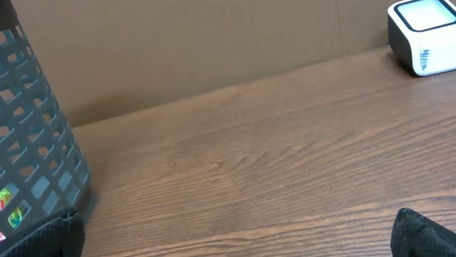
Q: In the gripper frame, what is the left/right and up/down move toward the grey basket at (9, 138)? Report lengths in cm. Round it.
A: left: 21 centimeters, down: 6 centimeters
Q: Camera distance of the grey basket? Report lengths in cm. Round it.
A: 27 centimeters
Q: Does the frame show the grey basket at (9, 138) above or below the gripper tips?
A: above
